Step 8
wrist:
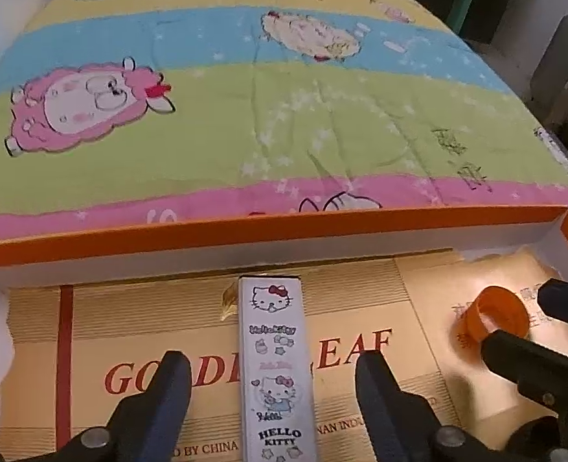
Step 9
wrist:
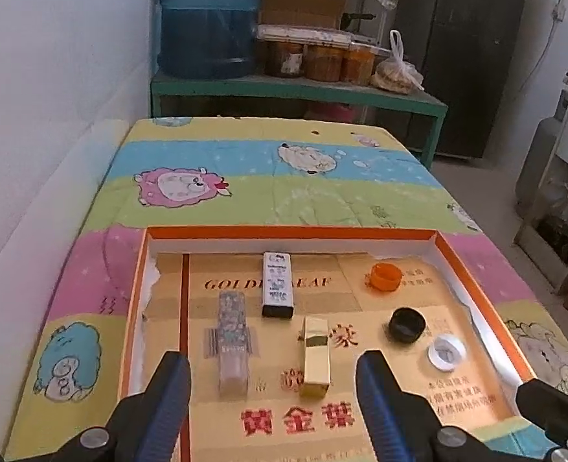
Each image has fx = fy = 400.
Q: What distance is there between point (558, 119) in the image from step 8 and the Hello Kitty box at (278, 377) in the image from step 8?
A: 1.522 m
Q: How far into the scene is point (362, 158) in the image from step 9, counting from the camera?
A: 0.637 m
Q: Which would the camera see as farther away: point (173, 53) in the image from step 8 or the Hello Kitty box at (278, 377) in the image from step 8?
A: Point (173, 53) in the image from step 8
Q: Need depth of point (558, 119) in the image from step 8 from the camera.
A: 1.170 m
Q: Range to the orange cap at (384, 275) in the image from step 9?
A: 0.365 m
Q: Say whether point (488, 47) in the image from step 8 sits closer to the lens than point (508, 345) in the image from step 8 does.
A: Nope
